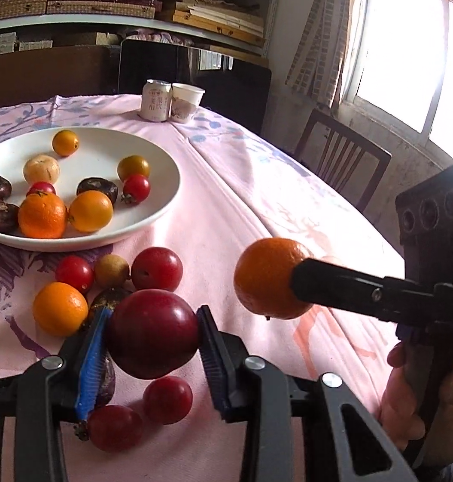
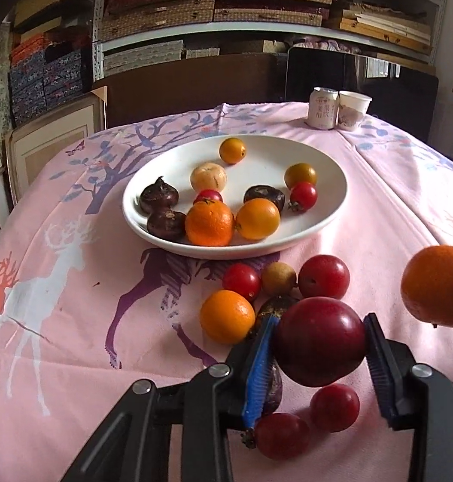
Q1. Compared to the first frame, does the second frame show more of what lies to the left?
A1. Yes

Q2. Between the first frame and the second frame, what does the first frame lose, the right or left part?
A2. Left

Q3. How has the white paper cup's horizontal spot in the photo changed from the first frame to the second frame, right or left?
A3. Right

